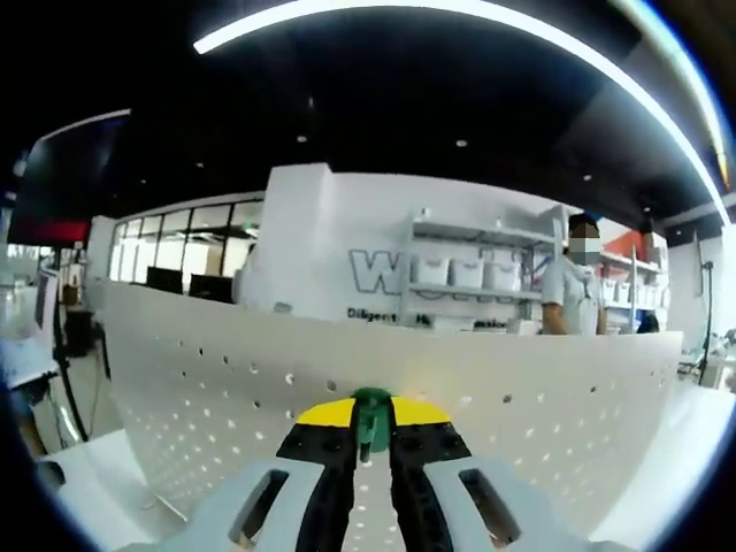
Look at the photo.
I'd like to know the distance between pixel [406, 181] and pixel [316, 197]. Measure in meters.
Around 1.050 m.
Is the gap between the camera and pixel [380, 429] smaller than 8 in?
Yes.
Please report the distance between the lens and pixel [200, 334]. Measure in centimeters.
Around 14.2 cm.
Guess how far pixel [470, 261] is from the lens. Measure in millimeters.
Around 1982 mm.
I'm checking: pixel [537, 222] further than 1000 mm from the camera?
Yes.
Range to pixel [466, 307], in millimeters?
Around 2519 mm.
